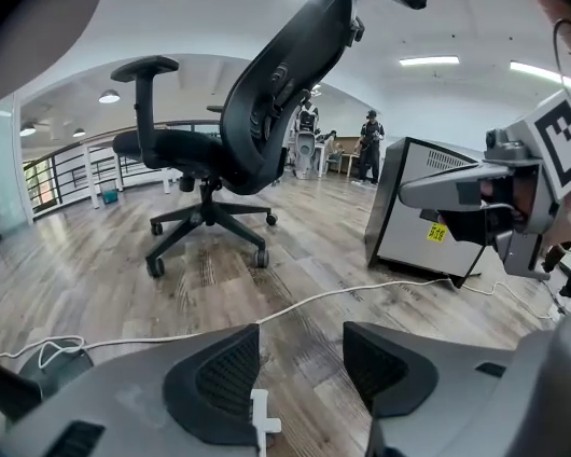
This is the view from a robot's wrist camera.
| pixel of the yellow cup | Not in the image. |
